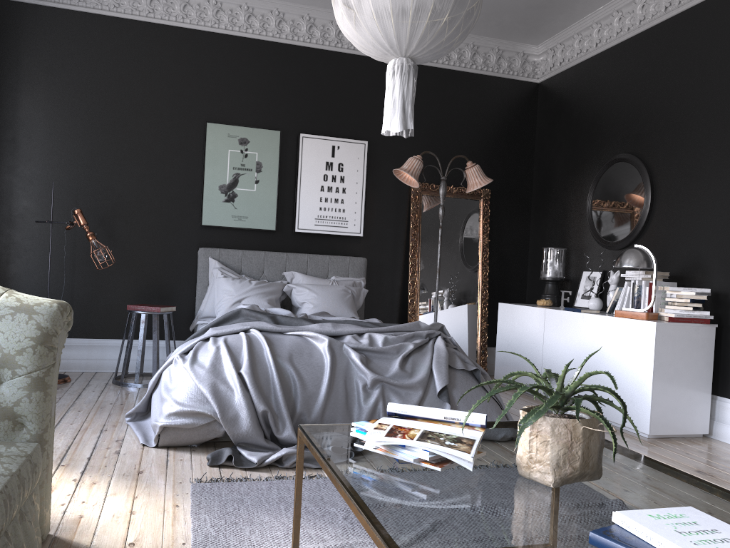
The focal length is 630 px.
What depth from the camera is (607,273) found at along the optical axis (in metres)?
5.82

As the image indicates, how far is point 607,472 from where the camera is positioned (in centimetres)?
191

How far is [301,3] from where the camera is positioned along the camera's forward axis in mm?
6610

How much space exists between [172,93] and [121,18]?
2.80ft

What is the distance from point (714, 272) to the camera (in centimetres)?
499

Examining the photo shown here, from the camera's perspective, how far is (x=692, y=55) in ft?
17.4

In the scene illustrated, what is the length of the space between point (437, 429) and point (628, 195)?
4802mm

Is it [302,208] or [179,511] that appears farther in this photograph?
[302,208]

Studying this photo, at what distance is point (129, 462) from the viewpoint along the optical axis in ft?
11.6

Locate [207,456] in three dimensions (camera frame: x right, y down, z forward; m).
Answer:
(-0.89, 0.95, 3.56)

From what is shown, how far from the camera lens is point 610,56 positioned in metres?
6.34

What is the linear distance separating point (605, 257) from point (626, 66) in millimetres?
1850

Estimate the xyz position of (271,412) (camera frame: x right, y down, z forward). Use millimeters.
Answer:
(-569, 770, 3863)

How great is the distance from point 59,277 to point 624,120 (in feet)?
18.7

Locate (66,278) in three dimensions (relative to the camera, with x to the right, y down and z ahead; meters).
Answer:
(-2.93, -0.08, 6.21)

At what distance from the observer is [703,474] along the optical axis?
12.8 feet

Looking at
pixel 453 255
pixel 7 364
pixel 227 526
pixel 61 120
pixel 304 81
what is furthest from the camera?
pixel 453 255

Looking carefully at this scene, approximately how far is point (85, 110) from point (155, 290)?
1.89 meters

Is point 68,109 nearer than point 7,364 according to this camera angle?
No

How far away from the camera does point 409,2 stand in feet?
9.68

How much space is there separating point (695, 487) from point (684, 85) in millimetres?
4601

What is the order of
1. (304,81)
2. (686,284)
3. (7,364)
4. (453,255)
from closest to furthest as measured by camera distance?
(7,364) → (686,284) → (304,81) → (453,255)

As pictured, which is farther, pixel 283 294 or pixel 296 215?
pixel 296 215
